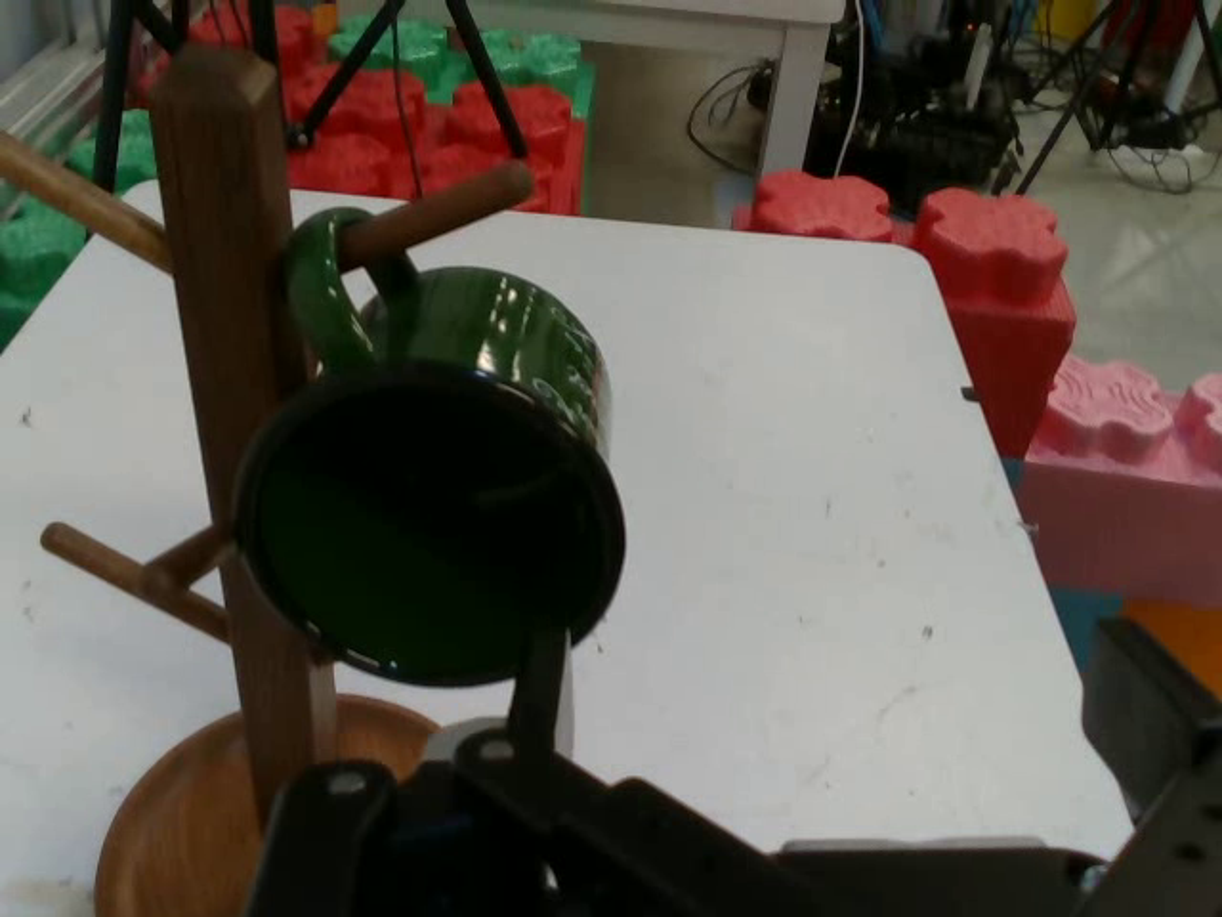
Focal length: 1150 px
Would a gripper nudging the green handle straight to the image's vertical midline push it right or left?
Right
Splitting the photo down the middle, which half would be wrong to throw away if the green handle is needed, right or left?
Left
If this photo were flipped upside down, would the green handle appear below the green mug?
Yes
